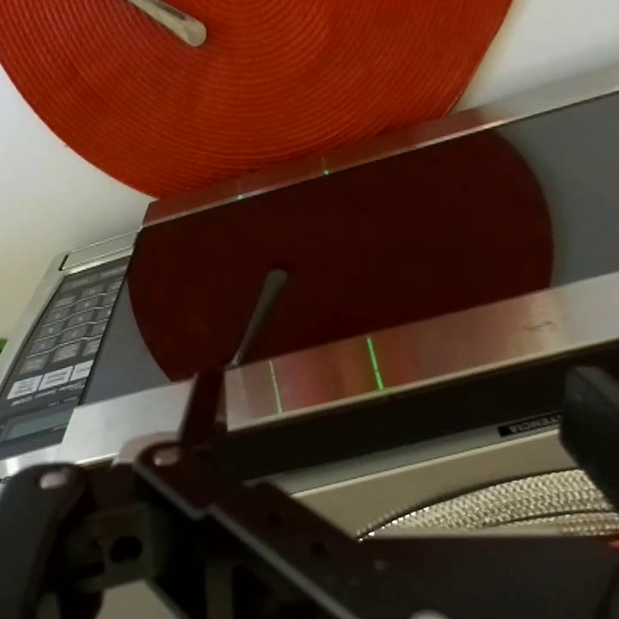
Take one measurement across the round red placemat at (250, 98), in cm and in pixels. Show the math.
Physical span: about 32.2 cm
Endpoints: (25, 98), (456, 98)
Span in pixels = 456 - 25 = 431 px
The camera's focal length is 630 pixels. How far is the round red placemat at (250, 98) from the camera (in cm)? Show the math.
Depth = focal length * physical span / span in pixels = 630 * 32.2 / 431 = 47.1 cm
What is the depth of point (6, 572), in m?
0.09
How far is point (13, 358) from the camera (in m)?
0.39
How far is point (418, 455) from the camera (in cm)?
26.4
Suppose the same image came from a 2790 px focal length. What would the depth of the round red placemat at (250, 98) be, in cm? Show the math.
Depth = focal length * physical span / span in pixels = 2790 * 32.2 / 431 = 208.4 cm
